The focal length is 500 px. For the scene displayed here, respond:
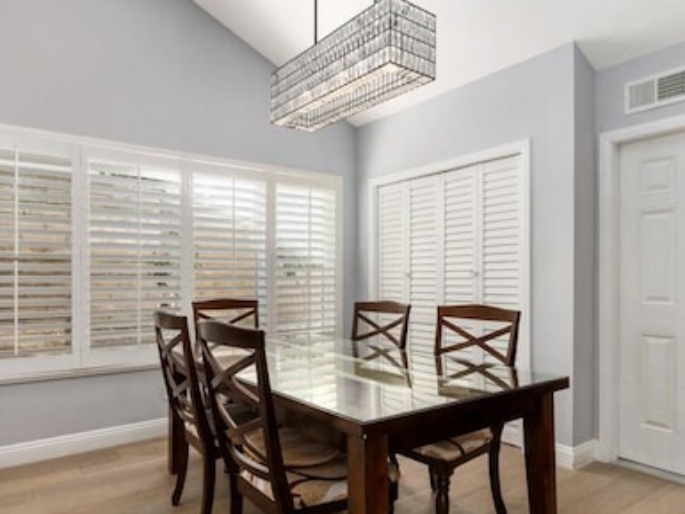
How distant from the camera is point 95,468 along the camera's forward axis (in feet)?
9.54

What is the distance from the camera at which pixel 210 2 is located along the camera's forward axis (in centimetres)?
366

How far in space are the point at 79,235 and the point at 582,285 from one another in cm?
313

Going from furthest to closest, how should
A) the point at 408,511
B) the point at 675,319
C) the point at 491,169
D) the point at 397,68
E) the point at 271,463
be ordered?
the point at 491,169
the point at 675,319
the point at 408,511
the point at 397,68
the point at 271,463

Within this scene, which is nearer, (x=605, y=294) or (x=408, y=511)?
(x=408, y=511)

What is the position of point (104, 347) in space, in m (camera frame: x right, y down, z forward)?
(-1.56, 0.60, 3.26)

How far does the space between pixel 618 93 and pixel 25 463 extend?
13.8ft

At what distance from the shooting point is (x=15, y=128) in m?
2.99

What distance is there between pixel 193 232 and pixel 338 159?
1515mm

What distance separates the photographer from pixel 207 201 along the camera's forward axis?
12.1 feet

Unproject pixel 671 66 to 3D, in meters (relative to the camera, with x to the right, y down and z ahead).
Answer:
(1.82, -1.05, 2.84)

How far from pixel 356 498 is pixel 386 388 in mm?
469

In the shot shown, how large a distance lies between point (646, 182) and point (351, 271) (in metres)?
2.38

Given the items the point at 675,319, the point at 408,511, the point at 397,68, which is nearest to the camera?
the point at 397,68

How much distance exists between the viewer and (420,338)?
3.94 metres

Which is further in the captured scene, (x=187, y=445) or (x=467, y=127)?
(x=467, y=127)

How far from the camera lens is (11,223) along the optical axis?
9.72 feet

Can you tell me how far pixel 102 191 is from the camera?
3272 millimetres

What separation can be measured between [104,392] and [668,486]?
3398 millimetres

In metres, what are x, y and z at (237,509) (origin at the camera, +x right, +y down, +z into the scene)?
(-0.39, 0.94, 1.83)

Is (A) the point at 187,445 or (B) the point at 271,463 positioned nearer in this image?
(B) the point at 271,463

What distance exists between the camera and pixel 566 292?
301cm

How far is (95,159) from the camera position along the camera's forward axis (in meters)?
3.25
